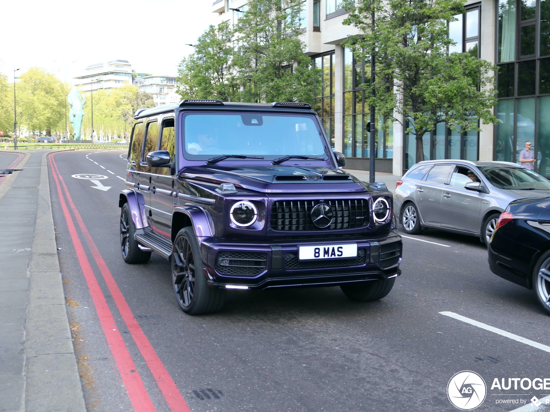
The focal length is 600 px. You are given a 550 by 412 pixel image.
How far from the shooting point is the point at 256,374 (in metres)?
4.22

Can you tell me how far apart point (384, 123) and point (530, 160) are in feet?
47.0

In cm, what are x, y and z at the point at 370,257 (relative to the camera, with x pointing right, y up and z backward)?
(84, -46, -533)

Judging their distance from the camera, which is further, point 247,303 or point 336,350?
point 247,303

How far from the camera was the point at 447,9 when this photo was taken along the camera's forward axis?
60.8 ft

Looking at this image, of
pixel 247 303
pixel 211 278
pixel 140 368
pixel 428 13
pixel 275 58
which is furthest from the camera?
pixel 275 58

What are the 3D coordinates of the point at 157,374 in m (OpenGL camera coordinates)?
(-0.82, -1.18, -4.23)

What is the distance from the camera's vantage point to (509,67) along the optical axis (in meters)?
22.8

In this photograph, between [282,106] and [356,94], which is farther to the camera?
[356,94]

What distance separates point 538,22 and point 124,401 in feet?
72.2

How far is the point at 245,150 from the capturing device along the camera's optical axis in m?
6.51

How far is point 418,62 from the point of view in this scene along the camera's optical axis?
1837 cm

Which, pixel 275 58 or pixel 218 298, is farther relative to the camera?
pixel 275 58

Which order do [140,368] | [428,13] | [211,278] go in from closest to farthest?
[140,368], [211,278], [428,13]

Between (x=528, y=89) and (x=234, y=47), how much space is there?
2323 cm

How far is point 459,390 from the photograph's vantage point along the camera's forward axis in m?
3.91

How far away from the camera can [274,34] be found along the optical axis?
1319 inches

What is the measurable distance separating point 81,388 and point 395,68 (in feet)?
55.1

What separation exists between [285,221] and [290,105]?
2.19 meters

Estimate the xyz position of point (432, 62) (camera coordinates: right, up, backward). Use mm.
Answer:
(4802, 4380, -18243)

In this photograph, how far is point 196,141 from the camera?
21.3 feet

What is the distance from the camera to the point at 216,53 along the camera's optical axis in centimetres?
3959

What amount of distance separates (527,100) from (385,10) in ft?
21.8
